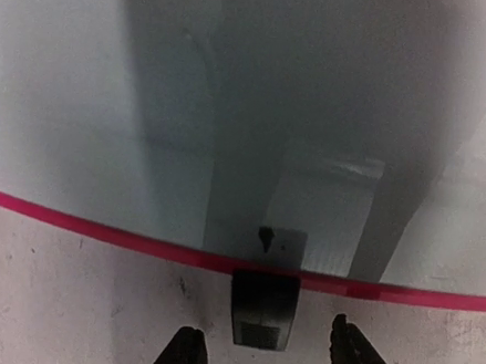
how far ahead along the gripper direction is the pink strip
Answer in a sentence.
For the fingertips to be even with the pink strip, the arm must advance 1.5 cm.

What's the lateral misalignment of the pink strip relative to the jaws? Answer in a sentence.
To be in line with the pink strip, the fingertips should slide 1.1 cm right.

